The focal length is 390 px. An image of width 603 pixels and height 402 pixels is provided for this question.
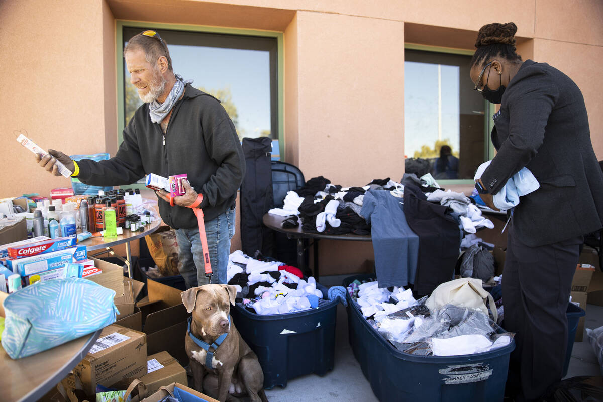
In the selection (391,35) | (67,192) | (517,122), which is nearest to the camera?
(517,122)

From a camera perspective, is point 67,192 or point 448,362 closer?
point 448,362

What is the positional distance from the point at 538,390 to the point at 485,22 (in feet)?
15.1

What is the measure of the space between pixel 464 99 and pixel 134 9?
15.0 feet

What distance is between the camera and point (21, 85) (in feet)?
12.9

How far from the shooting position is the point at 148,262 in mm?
4277

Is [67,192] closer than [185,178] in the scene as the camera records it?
No

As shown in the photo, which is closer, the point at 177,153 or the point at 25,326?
the point at 25,326

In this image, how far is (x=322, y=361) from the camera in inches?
111

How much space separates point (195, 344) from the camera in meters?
2.29

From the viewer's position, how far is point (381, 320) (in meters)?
2.63

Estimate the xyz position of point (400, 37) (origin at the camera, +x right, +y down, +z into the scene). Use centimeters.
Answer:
(124, -204, 483)

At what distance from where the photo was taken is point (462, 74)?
5.75 m

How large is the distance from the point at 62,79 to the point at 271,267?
2.96 metres

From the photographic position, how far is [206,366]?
2.28 metres

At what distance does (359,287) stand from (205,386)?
144cm

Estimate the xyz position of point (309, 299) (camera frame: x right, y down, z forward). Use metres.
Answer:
(0.06, 0.72, 2.85)

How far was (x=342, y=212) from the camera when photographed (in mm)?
3428

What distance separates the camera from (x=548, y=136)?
2.02 metres

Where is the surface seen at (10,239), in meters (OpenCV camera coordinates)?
(-1.63, 0.22, 2.16)

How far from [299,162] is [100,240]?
2.59 meters

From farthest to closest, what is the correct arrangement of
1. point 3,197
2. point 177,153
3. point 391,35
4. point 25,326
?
point 391,35
point 3,197
point 177,153
point 25,326

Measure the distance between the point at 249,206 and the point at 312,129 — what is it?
1.20 m
